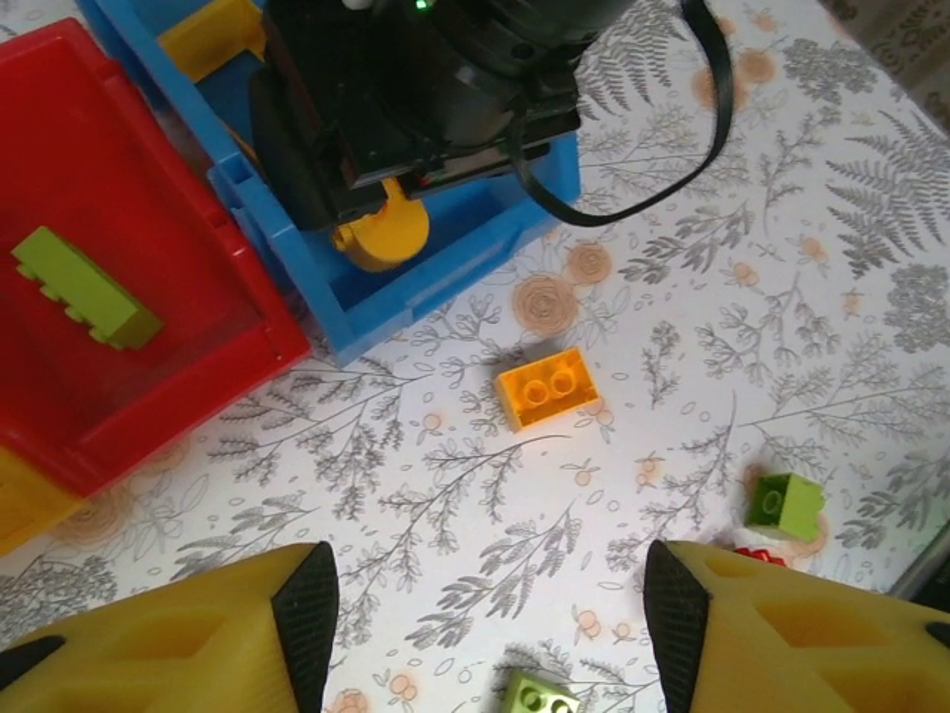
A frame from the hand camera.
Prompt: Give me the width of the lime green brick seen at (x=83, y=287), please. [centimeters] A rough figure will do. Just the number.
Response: 3

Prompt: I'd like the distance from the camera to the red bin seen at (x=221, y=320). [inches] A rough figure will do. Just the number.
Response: 12

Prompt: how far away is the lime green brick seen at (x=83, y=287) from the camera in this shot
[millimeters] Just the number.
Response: 273

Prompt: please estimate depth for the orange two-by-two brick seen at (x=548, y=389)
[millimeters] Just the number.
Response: 312

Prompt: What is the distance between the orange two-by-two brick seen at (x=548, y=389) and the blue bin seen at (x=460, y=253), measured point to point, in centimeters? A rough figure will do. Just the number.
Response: 9

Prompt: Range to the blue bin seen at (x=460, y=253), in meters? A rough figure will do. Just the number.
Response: 0.28

